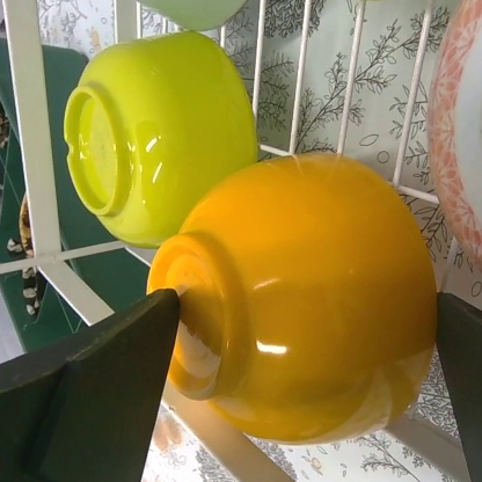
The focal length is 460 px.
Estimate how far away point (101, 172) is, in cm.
21.2
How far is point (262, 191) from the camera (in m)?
0.138
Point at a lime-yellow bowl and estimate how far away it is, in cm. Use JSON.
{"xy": [160, 118], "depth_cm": 18.2}
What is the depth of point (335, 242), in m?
0.127
